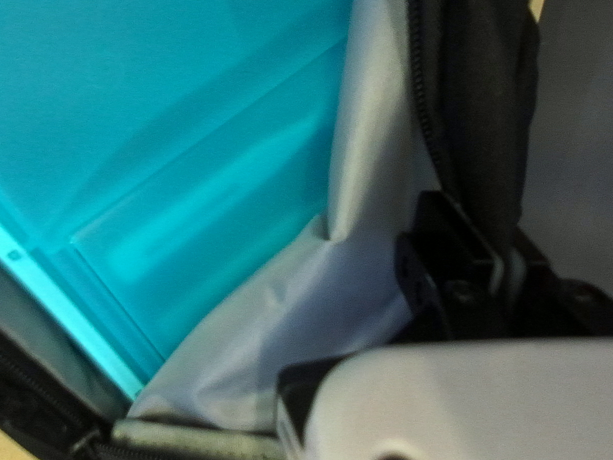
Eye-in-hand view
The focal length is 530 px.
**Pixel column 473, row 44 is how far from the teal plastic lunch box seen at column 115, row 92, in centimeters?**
Roughly 8.7 cm

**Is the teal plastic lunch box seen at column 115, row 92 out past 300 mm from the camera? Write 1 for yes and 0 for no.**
0

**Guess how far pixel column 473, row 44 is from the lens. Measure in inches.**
Roughly 4.8 in

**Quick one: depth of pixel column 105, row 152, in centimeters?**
Roughly 13.5 cm

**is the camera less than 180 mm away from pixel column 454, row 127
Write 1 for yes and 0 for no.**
1

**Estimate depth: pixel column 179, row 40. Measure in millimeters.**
Roughly 136 mm

